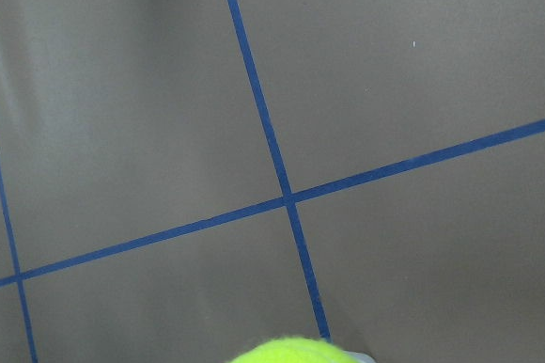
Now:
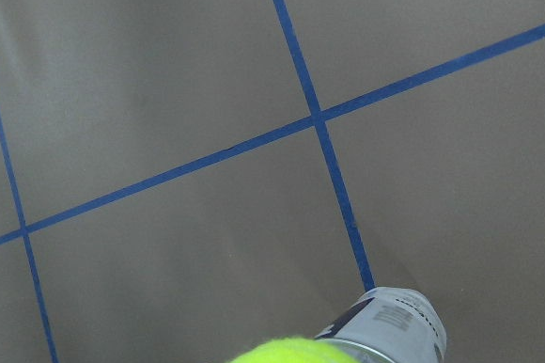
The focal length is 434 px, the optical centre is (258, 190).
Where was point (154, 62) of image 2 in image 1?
[144, 133]
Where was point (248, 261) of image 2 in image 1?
[223, 324]
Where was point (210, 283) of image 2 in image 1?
[188, 341]
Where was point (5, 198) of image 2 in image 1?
[1, 245]
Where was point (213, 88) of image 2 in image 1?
[197, 163]
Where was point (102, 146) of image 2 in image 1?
[94, 205]
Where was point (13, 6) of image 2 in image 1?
[16, 67]
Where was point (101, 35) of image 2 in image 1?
[97, 103]
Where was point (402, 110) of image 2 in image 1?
[363, 200]
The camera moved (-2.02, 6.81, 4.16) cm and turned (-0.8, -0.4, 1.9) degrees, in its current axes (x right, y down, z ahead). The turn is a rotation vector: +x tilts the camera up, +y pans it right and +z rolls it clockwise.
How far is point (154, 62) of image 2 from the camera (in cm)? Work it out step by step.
Match in image 1: (144, 133)
Lens distortion: small
Corrected for the turn = (144, 133) rotated by (0.8, 0.4, -1.9) degrees = (145, 131)
Disparity in y = 131 - 62 = 69 px
Pixels from centre = 131 - 190 = -59 px
Depth = (focal length · move down - pixels from centre · move ahead) / disparity = (434 · 6.81 - (-59) · 4.16) / 69 = (2955.54 - (-245.44)) / 69 = 3200.98 / 69 = 46.4 cm
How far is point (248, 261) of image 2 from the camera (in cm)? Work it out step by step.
Match in image 1: (223, 324)
Lens distortion: small
Corrected for the turn = (223, 324) rotated by (0.8, 0.4, -1.9) degrees = (231, 318)
Disparity in y = 318 - 261 = 57 px
Pixels from centre = 318 - 190 = 128 px
Depth = (focal length · move down - pixels from centre · move ahead) / disparity = (434 · 6.81 - 128 · 4.16) / 57 = (2955.54 - 532.48) / 57 = 2423.06 / 57 = 42.5 cm
